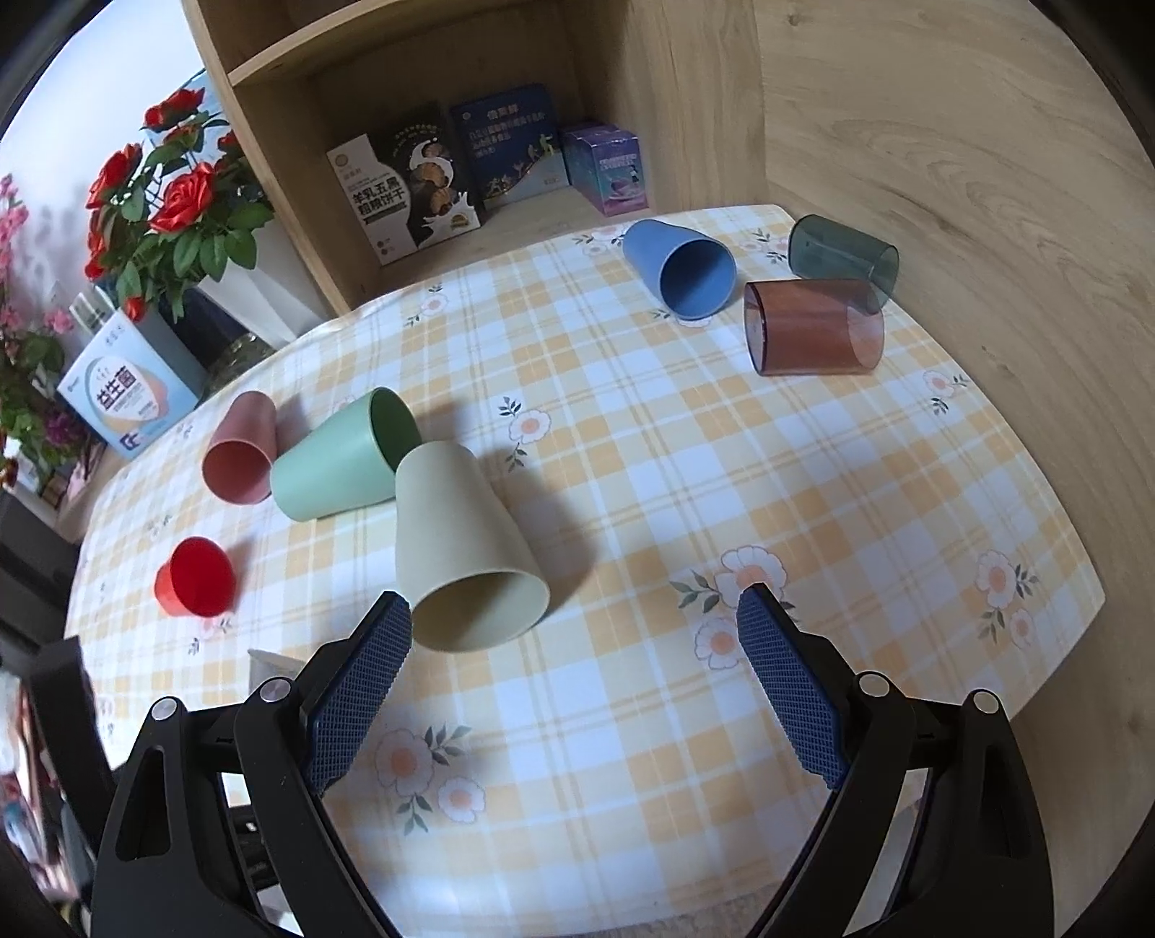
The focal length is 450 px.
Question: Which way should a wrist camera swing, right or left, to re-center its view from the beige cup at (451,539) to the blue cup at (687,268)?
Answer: Right

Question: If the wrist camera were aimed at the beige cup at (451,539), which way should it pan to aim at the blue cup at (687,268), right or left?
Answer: Right

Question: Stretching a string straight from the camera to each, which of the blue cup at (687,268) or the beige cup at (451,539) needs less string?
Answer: The beige cup

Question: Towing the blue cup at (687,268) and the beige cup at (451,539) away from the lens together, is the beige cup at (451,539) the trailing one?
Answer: Yes

